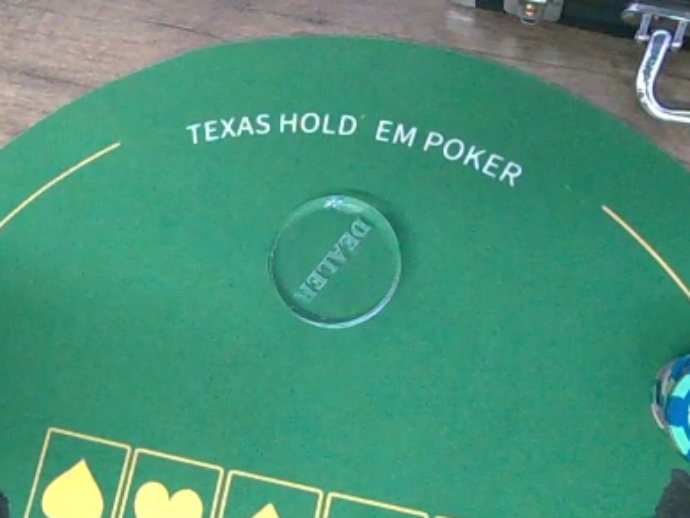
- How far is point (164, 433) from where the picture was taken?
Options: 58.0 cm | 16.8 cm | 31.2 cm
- 31.2 cm
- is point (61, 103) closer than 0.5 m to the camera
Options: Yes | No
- Yes
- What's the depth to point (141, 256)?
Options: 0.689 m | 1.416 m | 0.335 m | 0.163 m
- 0.335 m
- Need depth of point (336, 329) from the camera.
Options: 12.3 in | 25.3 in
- 12.3 in
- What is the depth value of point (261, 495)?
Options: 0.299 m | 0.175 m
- 0.299 m
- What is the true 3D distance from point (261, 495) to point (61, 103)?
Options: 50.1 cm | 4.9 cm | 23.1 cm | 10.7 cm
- 23.1 cm
